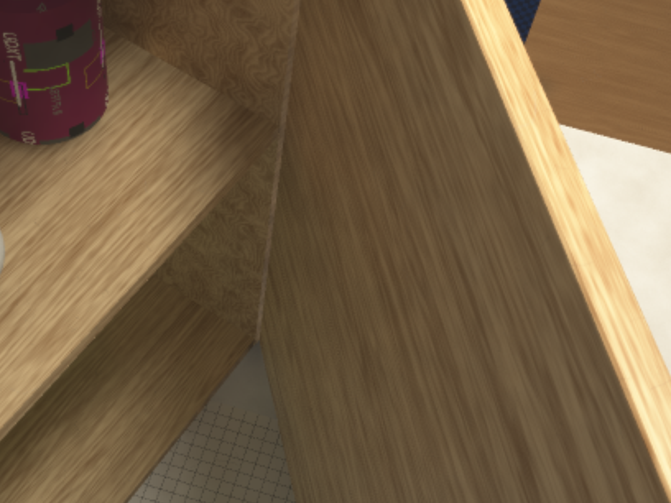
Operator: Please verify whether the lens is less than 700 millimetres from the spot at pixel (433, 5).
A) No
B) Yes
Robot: B
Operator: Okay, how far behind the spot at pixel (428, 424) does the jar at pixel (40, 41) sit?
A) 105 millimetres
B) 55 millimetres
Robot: A
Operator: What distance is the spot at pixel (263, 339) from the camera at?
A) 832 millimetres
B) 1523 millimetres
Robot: A
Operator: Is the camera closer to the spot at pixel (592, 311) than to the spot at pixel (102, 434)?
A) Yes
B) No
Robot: A
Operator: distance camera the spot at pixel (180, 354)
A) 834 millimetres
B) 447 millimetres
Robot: A
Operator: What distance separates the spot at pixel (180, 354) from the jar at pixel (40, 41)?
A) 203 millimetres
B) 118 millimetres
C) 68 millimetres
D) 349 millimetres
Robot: D
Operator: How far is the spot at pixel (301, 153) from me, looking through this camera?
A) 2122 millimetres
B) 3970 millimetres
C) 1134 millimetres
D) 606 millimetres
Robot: D
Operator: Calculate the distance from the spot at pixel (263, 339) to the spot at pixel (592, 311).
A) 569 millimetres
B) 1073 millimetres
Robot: A
